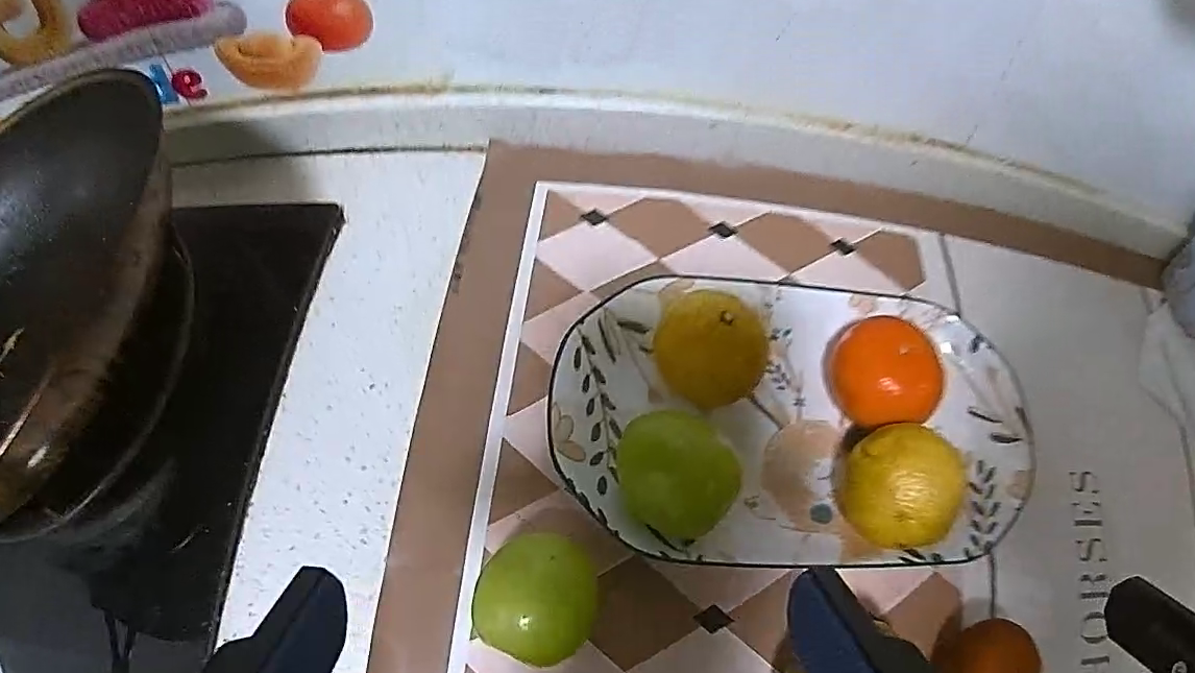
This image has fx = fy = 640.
Pick the item nearer the photo's right edge: the dark cooktop @ 247,335 or the loose green apple @ 536,598?
the loose green apple
Is it wrong to say that the dark cooktop @ 247,335 sits left of the loose green apple @ 536,598 from the camera's point of view?
no
If fog creeps into the image from the top edge, which of the dark cooktop @ 247,335 or the loose green apple @ 536,598 is swallowed first?
the dark cooktop
Scanning this photo from bottom to top, which do you reach first, the loose green apple @ 536,598 or the dark cooktop @ 247,335?
the loose green apple
